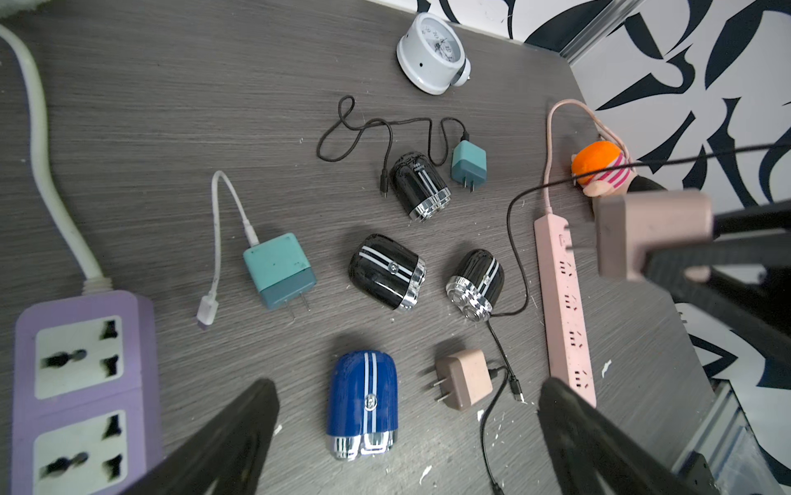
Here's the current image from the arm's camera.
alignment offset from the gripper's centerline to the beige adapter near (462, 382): right by 5.6 centimetres; down by 14.1 centimetres
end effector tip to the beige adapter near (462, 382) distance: 18.8 centimetres
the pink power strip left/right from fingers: right by 20.1 centimetres
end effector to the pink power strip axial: 20.2 centimetres
